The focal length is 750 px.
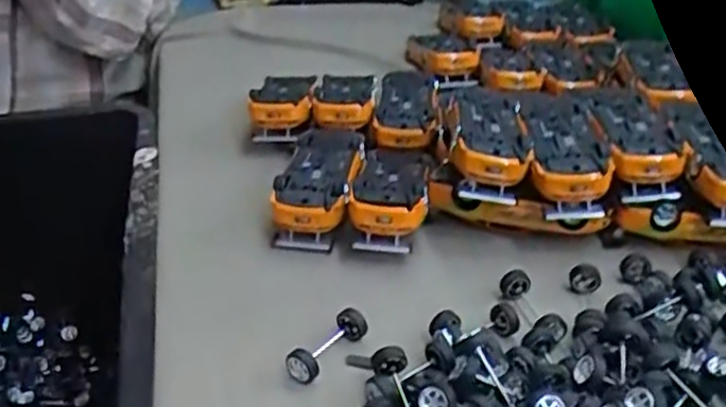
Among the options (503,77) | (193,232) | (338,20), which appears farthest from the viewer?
(338,20)

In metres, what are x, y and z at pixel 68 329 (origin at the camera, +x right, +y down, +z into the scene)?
(-0.308, 0.132, 0.784)

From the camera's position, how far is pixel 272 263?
518 millimetres

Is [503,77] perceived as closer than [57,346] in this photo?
Yes

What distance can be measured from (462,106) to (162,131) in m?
0.292

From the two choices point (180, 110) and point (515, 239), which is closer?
point (515, 239)

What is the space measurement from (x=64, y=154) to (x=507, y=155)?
1.422 feet

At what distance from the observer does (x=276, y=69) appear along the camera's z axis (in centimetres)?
74.9

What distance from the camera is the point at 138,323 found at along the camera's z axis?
474mm

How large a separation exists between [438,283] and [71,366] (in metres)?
0.471

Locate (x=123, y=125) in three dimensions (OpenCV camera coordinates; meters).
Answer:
(-0.222, -0.072, 0.697)

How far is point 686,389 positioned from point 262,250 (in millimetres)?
279

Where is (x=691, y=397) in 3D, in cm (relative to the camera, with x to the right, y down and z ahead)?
(17.0, 10.1, 38.9)

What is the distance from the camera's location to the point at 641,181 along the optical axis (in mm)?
508

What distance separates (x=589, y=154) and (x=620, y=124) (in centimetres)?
5.7

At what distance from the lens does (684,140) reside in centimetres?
50.6

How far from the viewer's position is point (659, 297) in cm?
46.1

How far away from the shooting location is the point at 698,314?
45.2cm

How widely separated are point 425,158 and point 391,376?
213mm

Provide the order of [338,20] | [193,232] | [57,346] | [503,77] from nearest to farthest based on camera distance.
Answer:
1. [193,232]
2. [503,77]
3. [57,346]
4. [338,20]

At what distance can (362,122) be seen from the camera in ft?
2.035

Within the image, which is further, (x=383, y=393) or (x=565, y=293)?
(x=565, y=293)

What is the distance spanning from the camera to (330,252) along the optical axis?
20.50 inches
